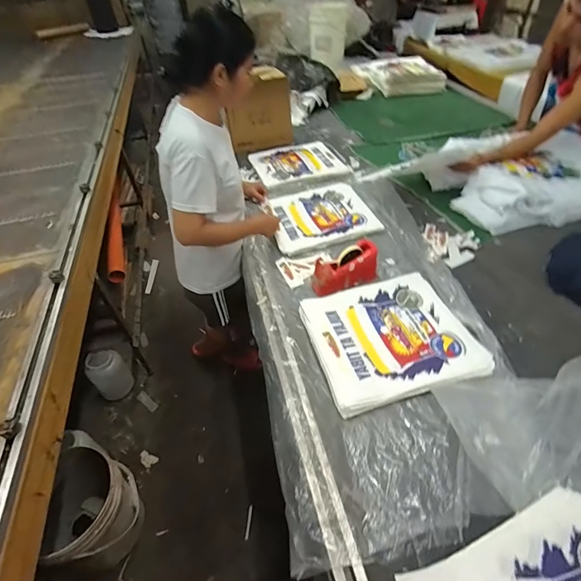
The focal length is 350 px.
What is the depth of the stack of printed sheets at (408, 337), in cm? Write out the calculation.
Edges: (334, 403), (492, 354)
Physical size ≈ 42.2 cm
Size in the image = √((492 - 334)² + (403 - 354)²) = 165 px
Distance = focal length × physical size / size in the image = 350 × 42.2 / 165 = 89.5 cm
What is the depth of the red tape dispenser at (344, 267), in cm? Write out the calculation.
Edges: (312, 277), (377, 258)
Physical size ≈ 20.0 cm
Size in the image = √((377 - 312)² + (277 - 258)²) = 68 px
Distance = focal length × physical size / size in the image = 350 × 20.0 / 68 = 102.9 cm
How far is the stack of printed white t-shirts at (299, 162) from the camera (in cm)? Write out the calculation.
Edges: (247, 157), (352, 171)
Physical size ≈ 47.9 cm
Size in the image = √((352 - 247)² + (171 - 157)²) = 106 px
Distance = focal length × physical size / size in the image = 350 × 47.9 / 106 = 158.2 cm
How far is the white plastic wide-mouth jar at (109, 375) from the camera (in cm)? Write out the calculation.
Edges: (90, 353), (125, 397)
Physical size ≈ 25.9 cm
Size in the image = √((125 - 90)² + (397 - 353)²) = 56 px
Distance = focal length × physical size / size in the image = 350 × 25.9 / 56 = 161.9 cm
